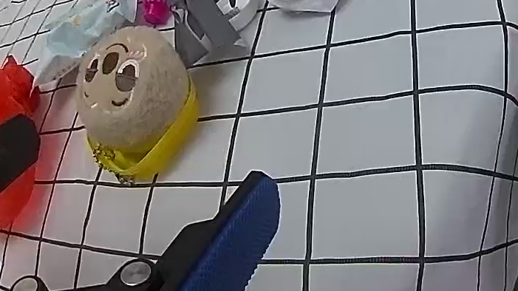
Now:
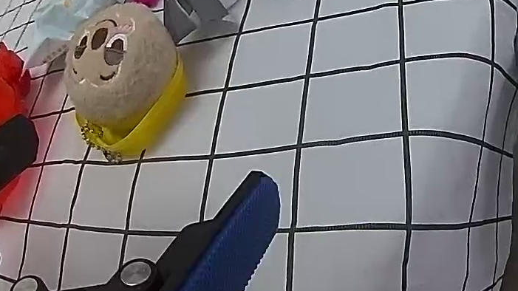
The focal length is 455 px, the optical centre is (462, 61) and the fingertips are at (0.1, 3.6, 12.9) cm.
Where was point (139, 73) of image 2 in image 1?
[152, 100]
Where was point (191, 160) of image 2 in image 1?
[204, 187]
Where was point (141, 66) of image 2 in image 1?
[154, 93]
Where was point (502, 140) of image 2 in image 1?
[513, 167]
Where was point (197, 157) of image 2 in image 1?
[211, 184]
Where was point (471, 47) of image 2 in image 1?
[484, 79]
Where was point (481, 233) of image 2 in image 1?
[491, 259]
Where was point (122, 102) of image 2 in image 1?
[134, 128]
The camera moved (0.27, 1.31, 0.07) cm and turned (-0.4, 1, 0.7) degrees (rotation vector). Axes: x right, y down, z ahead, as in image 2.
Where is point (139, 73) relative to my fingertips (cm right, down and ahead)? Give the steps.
Match in image 1: (152, 100)
Lens distortion: too large to triangulate
Estimated depth ≈ 17.4 cm
Right of the camera ≈ -15.2 cm
Down from the camera ≈ 0.6 cm
From the fingertips = (right, down, depth) - fingertips = (-15.2, 0.6, 17.4) - (0.1, 3.6, 12.9) = (-15.3, -3.0, 4.5) cm
Between the fingers? no
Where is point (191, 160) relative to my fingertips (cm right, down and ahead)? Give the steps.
Match in image 1: (204, 187)
Lens distortion: too large to triangulate
Estimated depth ≈ 18.3 cm
Right of the camera ≈ -12.8 cm
Down from the camera ≈ 4.7 cm
From the fingertips = (right, down, depth) - fingertips = (-12.8, 4.7, 18.3) - (0.1, 3.6, 12.9) = (-12.9, 1.1, 5.4) cm
Between the fingers? no
